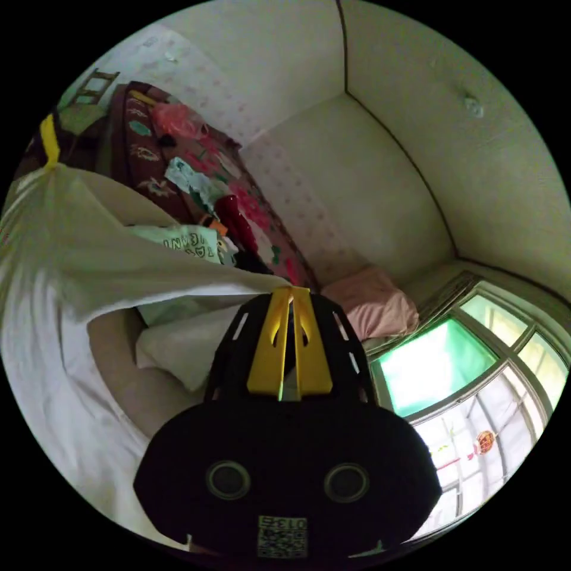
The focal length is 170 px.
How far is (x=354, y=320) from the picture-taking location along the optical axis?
4.162 ft
